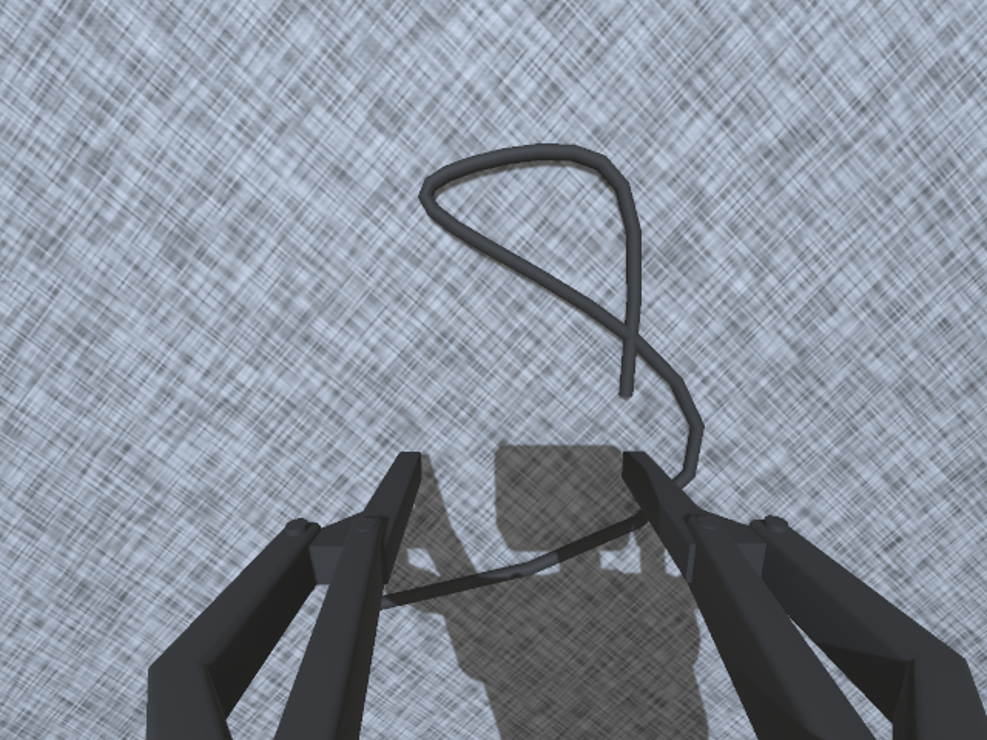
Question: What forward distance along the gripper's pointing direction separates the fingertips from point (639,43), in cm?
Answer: Approximately 1.5 cm.

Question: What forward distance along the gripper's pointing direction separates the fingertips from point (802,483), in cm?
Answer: Approximately 1.2 cm.

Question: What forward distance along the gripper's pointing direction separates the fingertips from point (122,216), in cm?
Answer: Approximately 0.9 cm.

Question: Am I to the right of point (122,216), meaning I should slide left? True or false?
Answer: True

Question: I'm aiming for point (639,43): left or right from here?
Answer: It's right for point (639,43).

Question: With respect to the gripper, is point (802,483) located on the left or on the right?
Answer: right

